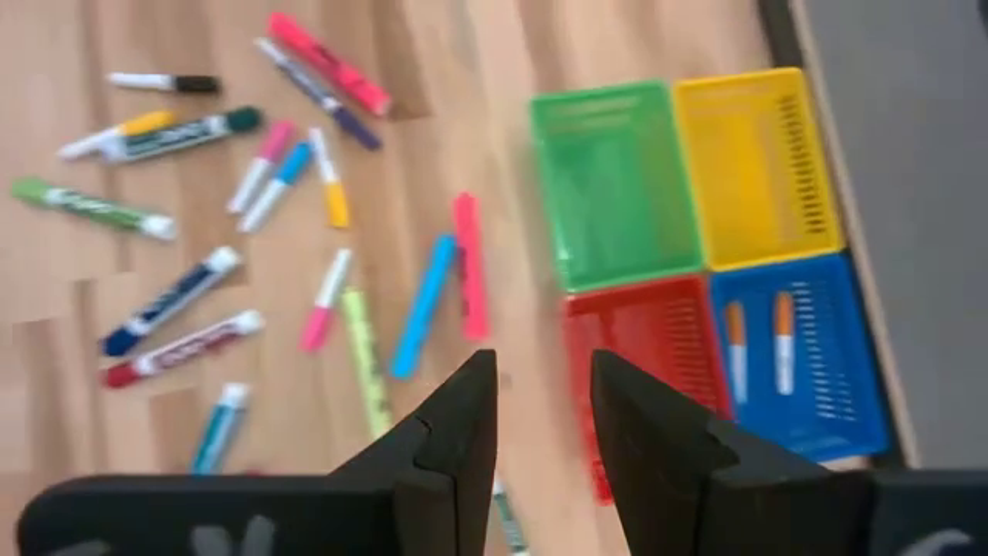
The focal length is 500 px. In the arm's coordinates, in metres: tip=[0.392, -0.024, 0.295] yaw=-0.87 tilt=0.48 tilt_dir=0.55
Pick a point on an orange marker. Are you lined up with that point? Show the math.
Orange marker: pixel (783, 300)
Spot straight below the gripper: (479, 344)
Error right in the image ≈ 0.261 m
Error up in the image ≈ 0.038 m
Image right, in the arm's axes = (cos(yaw), sin(yaw)) = (cos(-0.87), sin(-0.87)) = (0.645, -0.764)
Image up, in the arm's axes = (-sin(yaw), cos(yaw)) = (0.764, 0.645)
Move = error right × image right + error up × image up = 0.261 × (0.645, -0.764) + 0.038 × (0.764, 0.645) = (0.197, -0.175) m
Target = tip + move = (0.392, -0.024) + (0.197, -0.175) = (0.589, -0.199) m
Distance to move = √(0.197² + (-0.175)²) = 0.264 m
Lined up (within 0.02 m)? 0.264 ≥ 0.02, so no
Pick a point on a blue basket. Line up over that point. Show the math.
Blue basket: pixel (825, 422)
Spot straight below the gripper: (479, 344)
Error right in the image ≈ 0.291 m
Error up in the image ≈ -0.065 m
Image right, in the arm's axes = (cos(yaw), sin(yaw)) = (cos(-0.87), sin(-0.87)) = (0.645, -0.764)
Image up, in the arm's axes = (-sin(yaw), cos(yaw)) = (0.764, 0.645)
Move = error right × image right + error up × image up = 0.291 × (0.645, -0.764) + (-0.065) × (0.764, 0.645) = (0.138, -0.264) m
Target = tip + move = (0.392, -0.024) + (0.138, -0.264) = (0.530, -0.288) m
Distance to move = √(0.138² + (-0.264)²) = 0.298 m
Lined up already (within 0.02 m)? 0.298 ≥ 0.02, so no
